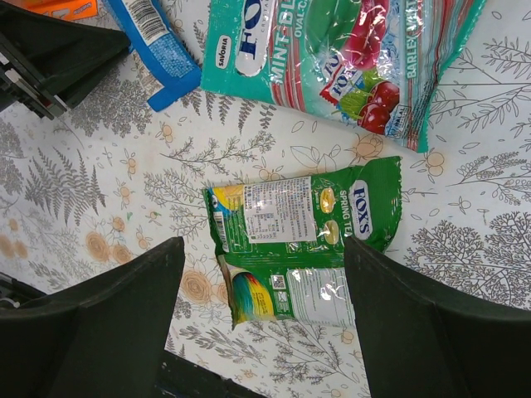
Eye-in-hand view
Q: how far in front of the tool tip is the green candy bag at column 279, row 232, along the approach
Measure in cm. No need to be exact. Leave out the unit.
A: 7
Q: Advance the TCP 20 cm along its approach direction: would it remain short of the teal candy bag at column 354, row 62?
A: no
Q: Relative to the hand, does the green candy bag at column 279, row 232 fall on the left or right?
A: right
